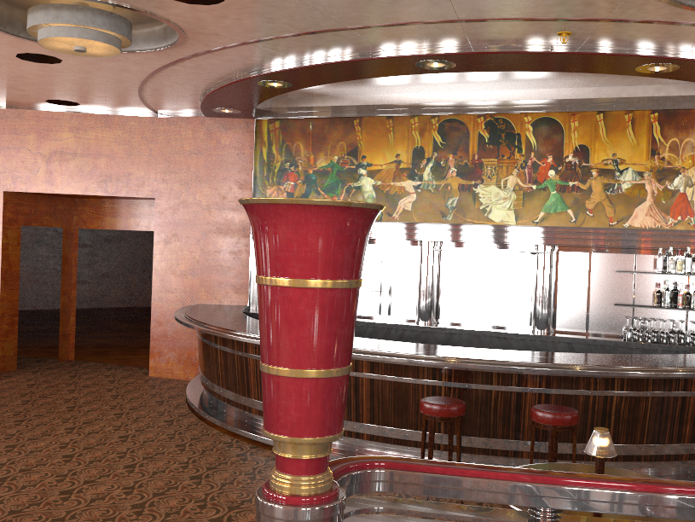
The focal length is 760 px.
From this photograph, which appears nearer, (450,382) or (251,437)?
(450,382)

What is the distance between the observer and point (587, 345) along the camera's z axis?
8.40 metres

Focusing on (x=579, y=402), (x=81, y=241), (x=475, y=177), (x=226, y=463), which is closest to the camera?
(x=579, y=402)

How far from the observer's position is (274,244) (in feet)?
6.19

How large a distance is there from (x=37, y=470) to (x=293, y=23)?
4.10 meters

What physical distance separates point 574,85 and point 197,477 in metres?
5.80

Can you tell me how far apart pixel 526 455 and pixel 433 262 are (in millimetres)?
3551

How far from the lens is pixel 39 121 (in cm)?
1024

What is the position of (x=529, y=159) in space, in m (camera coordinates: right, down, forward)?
(2.13, -1.19, 8.85)

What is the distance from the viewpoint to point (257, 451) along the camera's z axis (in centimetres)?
691

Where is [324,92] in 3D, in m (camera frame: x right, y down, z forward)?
(-0.29, -2.11, 9.47)

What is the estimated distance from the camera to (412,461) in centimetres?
228

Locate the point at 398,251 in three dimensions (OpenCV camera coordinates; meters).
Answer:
(0.65, -0.13, 9.66)

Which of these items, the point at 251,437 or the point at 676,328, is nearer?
the point at 251,437

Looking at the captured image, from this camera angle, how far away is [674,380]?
20.2 ft

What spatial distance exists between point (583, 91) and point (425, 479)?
23.8ft

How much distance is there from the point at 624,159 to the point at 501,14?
12.2 ft

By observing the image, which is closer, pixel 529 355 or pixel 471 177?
pixel 529 355

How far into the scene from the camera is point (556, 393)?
608cm

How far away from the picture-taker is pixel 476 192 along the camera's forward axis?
9.08m

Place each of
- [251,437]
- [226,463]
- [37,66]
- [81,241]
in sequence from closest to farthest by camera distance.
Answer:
[226,463], [251,437], [37,66], [81,241]

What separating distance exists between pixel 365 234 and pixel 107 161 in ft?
29.9

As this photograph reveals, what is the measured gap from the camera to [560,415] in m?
5.46
